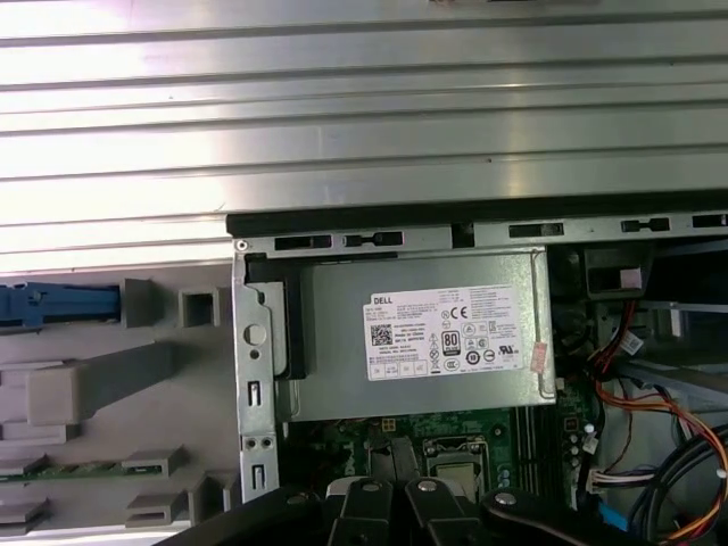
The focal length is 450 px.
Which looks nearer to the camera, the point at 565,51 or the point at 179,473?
the point at 179,473

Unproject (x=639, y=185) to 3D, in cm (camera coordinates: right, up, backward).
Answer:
(24.0, 8.1, -38.9)

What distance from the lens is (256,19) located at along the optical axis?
0.383m

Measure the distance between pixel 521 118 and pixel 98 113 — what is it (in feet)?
1.191

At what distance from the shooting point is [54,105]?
1.241 ft

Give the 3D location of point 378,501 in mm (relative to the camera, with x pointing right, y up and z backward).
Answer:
(3, -51, -102)

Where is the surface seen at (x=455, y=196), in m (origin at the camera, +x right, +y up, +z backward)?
(0.078, 0.070, -0.385)

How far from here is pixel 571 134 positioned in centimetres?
38.9

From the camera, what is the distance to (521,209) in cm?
21.4

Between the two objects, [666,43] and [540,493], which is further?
[666,43]

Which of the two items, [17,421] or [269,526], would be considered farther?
[17,421]

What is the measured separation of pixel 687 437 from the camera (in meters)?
0.335

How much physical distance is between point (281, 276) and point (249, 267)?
0.015m

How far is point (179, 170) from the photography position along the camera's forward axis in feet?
1.244

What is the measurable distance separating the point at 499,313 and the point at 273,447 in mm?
125

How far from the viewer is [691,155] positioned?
391mm

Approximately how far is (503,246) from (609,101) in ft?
0.876

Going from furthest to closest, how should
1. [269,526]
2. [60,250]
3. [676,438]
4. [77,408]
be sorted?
[60,250], [676,438], [77,408], [269,526]

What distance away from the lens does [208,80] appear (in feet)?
1.251

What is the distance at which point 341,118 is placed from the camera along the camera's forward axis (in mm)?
384

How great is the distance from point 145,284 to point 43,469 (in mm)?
165

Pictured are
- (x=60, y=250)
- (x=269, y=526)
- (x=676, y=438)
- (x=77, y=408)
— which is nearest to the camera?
(x=269, y=526)

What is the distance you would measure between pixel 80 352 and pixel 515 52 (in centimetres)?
44.7
